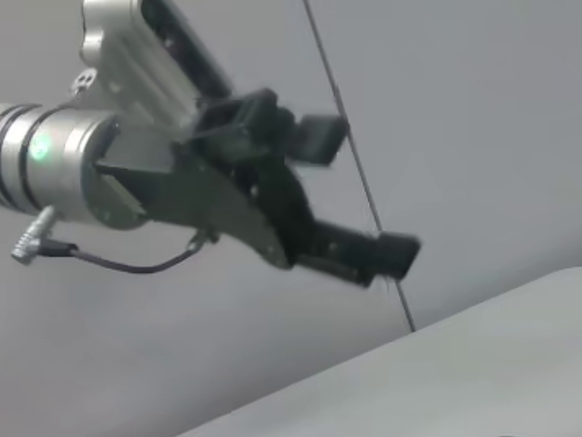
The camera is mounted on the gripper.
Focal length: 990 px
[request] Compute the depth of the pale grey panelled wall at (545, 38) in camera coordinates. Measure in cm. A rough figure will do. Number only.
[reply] 87
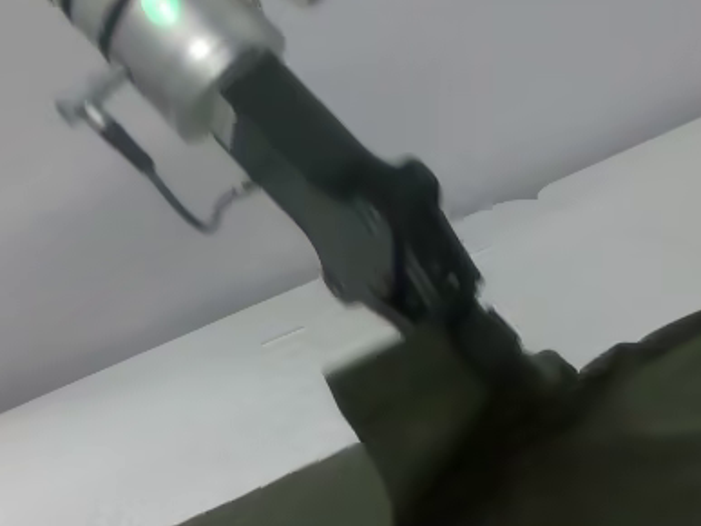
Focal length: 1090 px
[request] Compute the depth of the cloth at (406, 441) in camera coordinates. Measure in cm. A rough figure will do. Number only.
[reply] 50
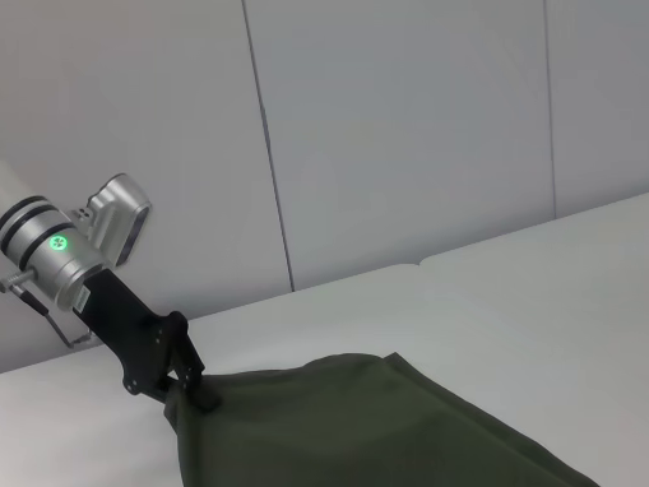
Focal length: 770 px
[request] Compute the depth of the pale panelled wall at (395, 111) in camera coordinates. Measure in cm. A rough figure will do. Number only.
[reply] 97
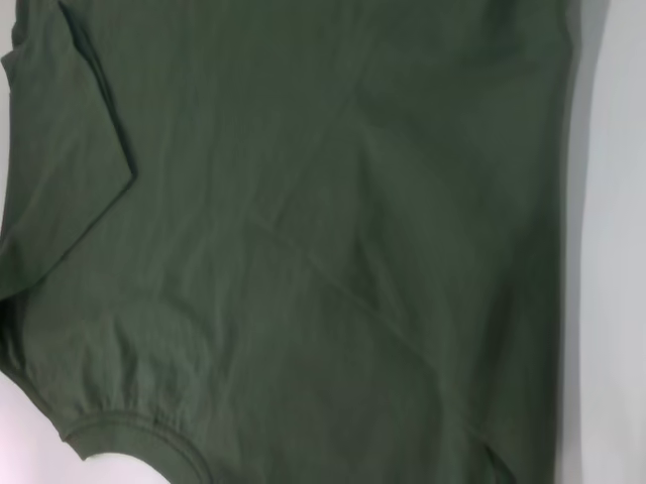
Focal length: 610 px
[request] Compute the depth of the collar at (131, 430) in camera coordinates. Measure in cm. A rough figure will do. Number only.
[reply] 40
